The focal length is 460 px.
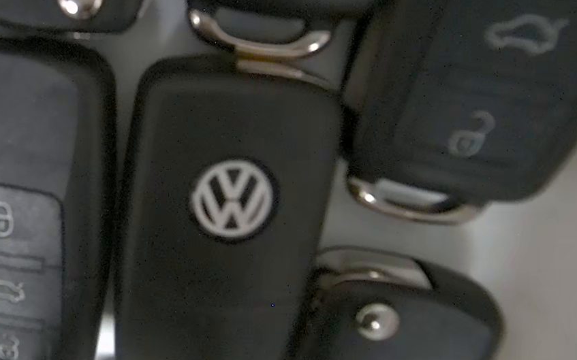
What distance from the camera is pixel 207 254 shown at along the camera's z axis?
74 millimetres

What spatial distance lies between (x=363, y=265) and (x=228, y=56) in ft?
0.140

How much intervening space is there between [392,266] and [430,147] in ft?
0.079

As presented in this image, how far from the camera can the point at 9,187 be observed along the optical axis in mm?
61

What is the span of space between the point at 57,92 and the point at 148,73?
0.014 m

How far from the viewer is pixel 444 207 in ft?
0.284

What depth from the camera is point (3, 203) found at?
0.061 meters

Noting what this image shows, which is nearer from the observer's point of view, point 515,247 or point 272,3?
point 272,3

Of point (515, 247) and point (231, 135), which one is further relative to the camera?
point (515, 247)

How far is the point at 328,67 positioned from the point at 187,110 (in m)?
0.023

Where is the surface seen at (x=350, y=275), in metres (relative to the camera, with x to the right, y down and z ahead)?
(0.009, 0.016, 0.089)

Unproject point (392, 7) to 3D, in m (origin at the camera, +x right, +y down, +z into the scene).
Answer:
(0.012, -0.021, 0.069)

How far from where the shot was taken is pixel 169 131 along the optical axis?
6.6 cm

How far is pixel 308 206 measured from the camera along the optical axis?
0.249 feet

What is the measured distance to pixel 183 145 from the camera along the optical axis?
2.65 inches

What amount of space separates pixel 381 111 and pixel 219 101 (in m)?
0.023

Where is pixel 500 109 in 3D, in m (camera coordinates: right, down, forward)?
(0.026, -0.009, 0.076)

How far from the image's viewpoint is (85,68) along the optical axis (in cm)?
6.0

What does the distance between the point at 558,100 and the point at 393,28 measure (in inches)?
0.92

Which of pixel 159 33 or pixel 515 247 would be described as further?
pixel 515 247

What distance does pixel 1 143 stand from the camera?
0.192ft
